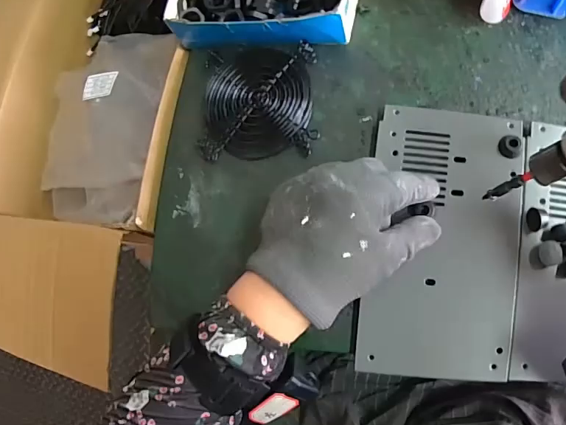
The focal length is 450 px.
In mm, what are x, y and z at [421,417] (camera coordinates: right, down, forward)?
(117, 185, 364)

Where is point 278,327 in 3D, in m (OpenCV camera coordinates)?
(-0.004, 0.068, 0.270)

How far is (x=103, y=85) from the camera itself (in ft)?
1.556

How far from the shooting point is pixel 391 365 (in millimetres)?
310

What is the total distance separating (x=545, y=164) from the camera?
201 mm

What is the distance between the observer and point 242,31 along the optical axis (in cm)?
35.9

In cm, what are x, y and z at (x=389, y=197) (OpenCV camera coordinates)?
(6.4, -1.0, 27.1)

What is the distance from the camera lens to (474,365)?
294 mm

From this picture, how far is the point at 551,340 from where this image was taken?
281mm

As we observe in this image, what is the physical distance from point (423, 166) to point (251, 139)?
13.7 centimetres

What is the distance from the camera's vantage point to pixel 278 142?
14.30 inches

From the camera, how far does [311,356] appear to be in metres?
0.486

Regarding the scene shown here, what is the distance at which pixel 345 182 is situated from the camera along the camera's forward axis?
266 millimetres
